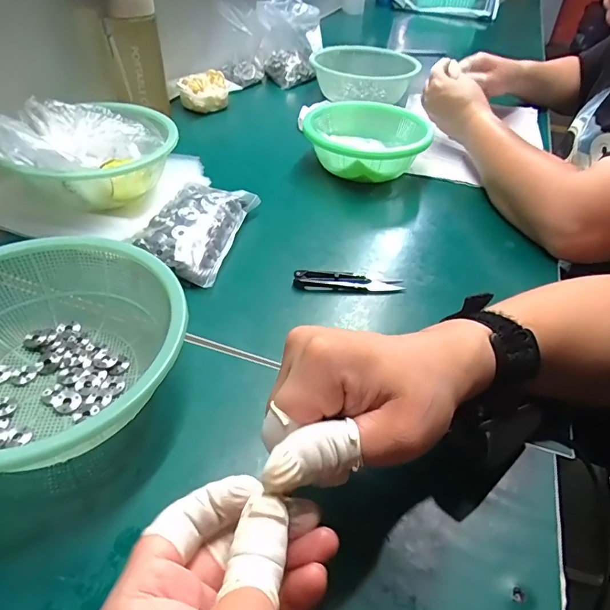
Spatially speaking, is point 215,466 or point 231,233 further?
point 231,233

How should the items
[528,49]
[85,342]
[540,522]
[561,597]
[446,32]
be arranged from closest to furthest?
[561,597] → [540,522] → [85,342] → [446,32] → [528,49]

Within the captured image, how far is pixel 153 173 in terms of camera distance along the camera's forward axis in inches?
19.81

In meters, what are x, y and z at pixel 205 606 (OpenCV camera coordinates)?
(-0.040, 0.121, 0.180)

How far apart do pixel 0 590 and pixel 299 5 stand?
98.8cm

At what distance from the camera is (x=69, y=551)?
0.248m

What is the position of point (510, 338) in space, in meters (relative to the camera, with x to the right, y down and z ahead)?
(0.119, 0.019, 0.261)

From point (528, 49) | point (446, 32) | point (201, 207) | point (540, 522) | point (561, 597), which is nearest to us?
point (561, 597)

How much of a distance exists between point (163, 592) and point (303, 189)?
1.621 feet

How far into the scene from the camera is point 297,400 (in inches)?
8.05

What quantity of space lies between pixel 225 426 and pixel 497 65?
70.3 cm

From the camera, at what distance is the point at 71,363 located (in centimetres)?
33.7

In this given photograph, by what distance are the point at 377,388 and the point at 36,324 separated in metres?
0.293

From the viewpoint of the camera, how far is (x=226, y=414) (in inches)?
12.28

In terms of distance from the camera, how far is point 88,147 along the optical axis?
512 mm

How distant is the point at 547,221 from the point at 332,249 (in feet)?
0.737

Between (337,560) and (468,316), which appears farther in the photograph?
(468,316)

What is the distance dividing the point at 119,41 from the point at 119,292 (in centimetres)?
37.7

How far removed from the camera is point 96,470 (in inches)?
11.11

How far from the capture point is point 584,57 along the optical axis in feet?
2.623

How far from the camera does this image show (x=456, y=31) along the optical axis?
1477mm

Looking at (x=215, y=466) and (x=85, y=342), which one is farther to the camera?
(x=85, y=342)

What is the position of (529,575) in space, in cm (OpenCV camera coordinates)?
(12.4, 14.9, 24.7)
